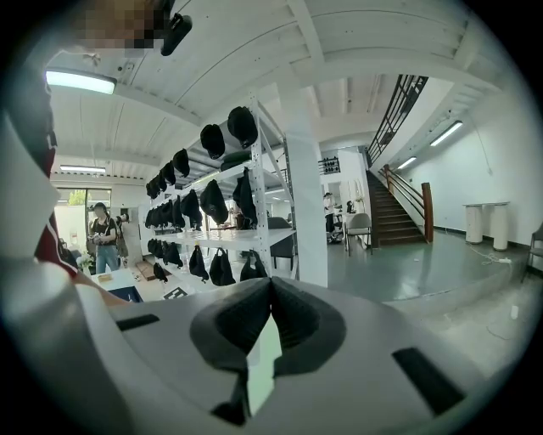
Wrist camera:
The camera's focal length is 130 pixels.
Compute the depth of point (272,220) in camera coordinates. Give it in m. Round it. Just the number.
1.2

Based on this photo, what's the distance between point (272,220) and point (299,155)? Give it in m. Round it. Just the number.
0.6

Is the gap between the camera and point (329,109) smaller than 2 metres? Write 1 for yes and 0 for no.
0

